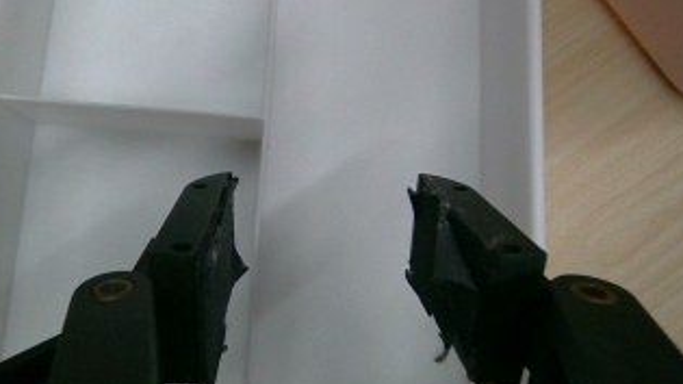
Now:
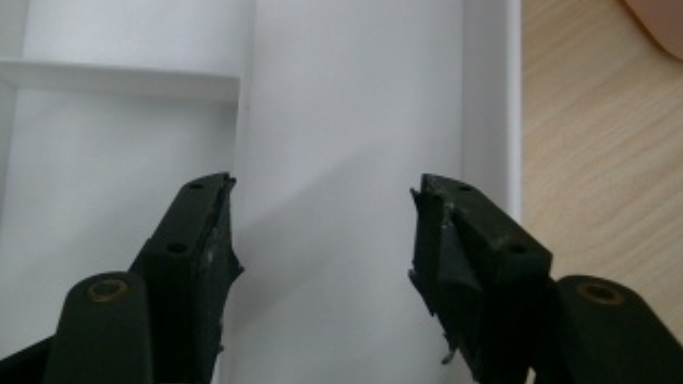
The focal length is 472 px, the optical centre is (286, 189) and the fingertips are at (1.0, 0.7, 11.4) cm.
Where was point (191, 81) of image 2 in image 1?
[208, 119]
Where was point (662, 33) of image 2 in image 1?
[674, 73]
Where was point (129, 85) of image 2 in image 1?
[145, 122]
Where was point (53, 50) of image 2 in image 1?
[70, 90]
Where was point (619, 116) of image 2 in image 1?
[635, 155]
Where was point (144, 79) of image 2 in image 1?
[163, 118]
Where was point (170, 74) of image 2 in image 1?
[190, 115]
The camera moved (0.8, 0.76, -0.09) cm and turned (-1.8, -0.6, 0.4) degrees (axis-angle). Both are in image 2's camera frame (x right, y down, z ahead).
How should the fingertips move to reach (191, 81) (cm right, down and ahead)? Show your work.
In image 1: (208, 119)
Lens distortion: small
Corrected for the turn = (208, 119) rotated by (1.8, 0.6, -0.4) degrees = (212, 104)
Disparity in y = 104 − 81 = 23 px
Pixels from centre = 104 − 189 = -85 px
Depth = (focal length × move down − pixels from centre × move ahead) ÷ disparity = (472 × 0.76 − (-85) × (-0.09)) ÷ 23 = (358.72 − 7.65) ÷ 23 = 351.07 ÷ 23 = 15.3 cm
Right of the camera = (x − centre x) × depth ÷ focal length = (191 − 286) × 15.3 ÷ 472 = -3.1 cm
Down from the camera = (y − centre y) × depth ÷ focal length = (81 − 189) × 15.3 ÷ 472 = -3.5 cm
From the fingertips = (right, down, depth) − fingertips = (-3.1, -3.5, 15.3) − (1.0, 0.7, 11.4) = (-4.1, -4.2, 3.9) cm
Between the fingers? no
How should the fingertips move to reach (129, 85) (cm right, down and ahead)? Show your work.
In image 1: (145, 122)
Lens distortion: small
Corrected for the turn = (145, 122) rotated by (1.8, 0.6, -0.4) degrees = (149, 108)
Disparity in y = 108 − 85 = 23 px
Pixels from centre = 108 − 189 = -81 px
Depth = (focal length × move down − pixels from centre × move ahead) ÷ disparity = (472 × 0.76 − (-81) × (-0.09)) ÷ 23 = (358.72 − 7.29) ÷ 23 = 351.43 ÷ 23 = 15.3 cm
Right of the camera = (x − centre x) × depth ÷ focal length = (129 − 286) × 15.3 ÷ 472 = -5.1 cm
Down from the camera = (y − centre y) × depth ÷ focal length = (85 − 189) × 15.3 ÷ 472 = -3.4 cm
From the fingertips = (right, down, depth) − fingertips = (-5.1, -3.4, 15.3) − (1.0, 0.7, 11.4) = (-6.1, -4.1, 3.9) cm
Between the fingers? no
